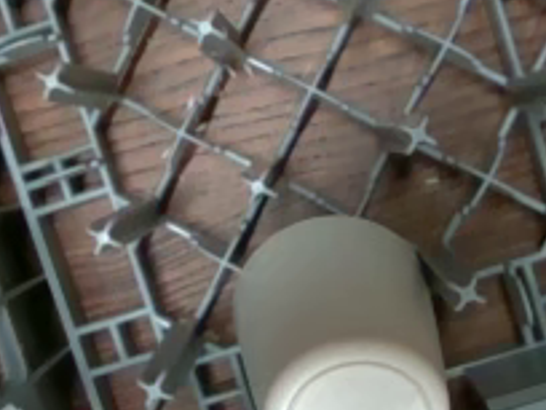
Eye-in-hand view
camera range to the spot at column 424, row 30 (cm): 36.1
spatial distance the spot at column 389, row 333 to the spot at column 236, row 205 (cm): 13.0
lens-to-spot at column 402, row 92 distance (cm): 36.3
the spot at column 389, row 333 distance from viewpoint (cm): 25.5
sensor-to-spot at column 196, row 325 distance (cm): 36.3
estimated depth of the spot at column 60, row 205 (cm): 36.4
